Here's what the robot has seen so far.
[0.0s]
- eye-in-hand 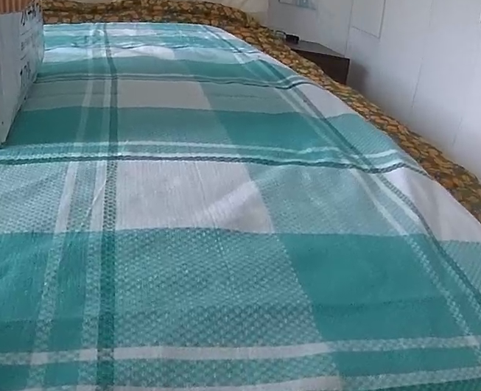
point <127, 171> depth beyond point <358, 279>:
5 centimetres
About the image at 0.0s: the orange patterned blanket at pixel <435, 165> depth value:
120 centimetres
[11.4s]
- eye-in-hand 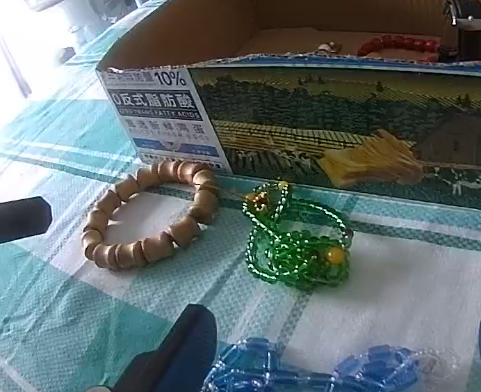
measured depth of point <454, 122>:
16 centimetres
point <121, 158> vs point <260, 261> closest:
point <260, 261>
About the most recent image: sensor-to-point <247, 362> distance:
17 centimetres
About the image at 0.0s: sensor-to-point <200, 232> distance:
20 centimetres
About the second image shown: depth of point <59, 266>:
26 centimetres
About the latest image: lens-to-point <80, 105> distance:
43 centimetres
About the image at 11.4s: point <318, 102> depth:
19 centimetres
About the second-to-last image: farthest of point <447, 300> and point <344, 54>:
point <344, 54>
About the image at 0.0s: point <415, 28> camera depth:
224 centimetres
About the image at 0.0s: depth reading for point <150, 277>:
17 centimetres
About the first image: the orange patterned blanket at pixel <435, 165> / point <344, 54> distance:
190 centimetres
